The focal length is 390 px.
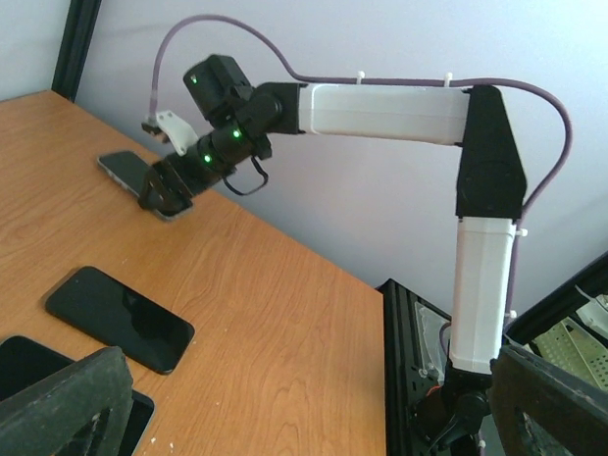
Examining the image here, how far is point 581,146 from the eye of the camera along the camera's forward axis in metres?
0.624

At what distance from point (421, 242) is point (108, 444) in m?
0.725

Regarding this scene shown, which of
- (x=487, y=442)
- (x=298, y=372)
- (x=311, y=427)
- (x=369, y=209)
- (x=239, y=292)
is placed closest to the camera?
(x=311, y=427)

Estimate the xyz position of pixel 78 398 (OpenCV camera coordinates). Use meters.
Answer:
(-0.044, 0.034, 0.074)

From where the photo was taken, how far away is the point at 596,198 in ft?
2.170

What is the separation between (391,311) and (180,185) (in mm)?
445

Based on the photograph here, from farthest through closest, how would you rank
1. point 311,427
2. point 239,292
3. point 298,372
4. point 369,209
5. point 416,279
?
point 416,279 > point 369,209 > point 239,292 > point 298,372 > point 311,427

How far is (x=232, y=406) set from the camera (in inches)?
16.36

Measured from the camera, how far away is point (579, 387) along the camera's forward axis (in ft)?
0.227

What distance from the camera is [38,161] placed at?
518 millimetres

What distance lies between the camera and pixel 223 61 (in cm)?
45.5

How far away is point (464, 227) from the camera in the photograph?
0.385 metres

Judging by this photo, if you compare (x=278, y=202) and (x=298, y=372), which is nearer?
(x=298, y=372)

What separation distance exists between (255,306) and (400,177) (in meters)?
0.353

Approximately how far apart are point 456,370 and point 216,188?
0.524m

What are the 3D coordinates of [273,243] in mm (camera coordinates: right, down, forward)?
(-54, 28, 676)

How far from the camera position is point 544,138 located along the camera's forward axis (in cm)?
62.7

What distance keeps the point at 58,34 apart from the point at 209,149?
1.237ft

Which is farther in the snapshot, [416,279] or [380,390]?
[416,279]

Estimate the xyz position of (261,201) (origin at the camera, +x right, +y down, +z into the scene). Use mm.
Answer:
(-84, -52, 761)

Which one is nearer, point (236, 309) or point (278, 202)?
point (236, 309)

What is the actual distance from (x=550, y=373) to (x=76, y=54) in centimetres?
79.1

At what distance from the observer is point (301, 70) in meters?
0.631
